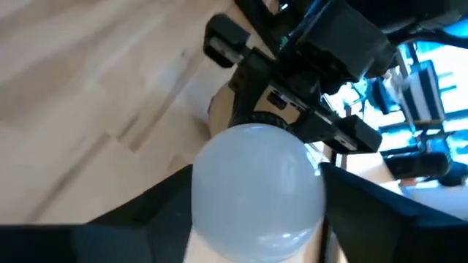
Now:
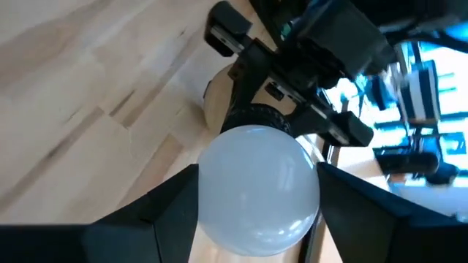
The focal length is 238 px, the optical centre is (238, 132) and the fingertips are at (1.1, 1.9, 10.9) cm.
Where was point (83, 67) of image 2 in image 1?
[89, 94]
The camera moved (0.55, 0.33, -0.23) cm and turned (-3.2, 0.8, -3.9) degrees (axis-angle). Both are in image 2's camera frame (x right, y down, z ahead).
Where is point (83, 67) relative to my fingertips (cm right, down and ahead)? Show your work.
Same point in image 1: (89, 94)
Lens distortion: small
Without the rotation = (89, 94) rotated by (3.2, -0.8, 3.9) degrees = (86, 69)
Parallax in x = 86 - 83 = 3 px, too small to triangulate
Depth ≈ 25.6 cm
Right of the camera ≈ -16.9 cm
Down from the camera ≈ -7.0 cm
From the fingertips = (right, down, depth) - fingertips = (-16.9, -7.0, 25.6) - (1.1, 1.9, 10.9) = (-18.0, -8.9, 14.7) cm
Would the fingertips close on that exact spot? no
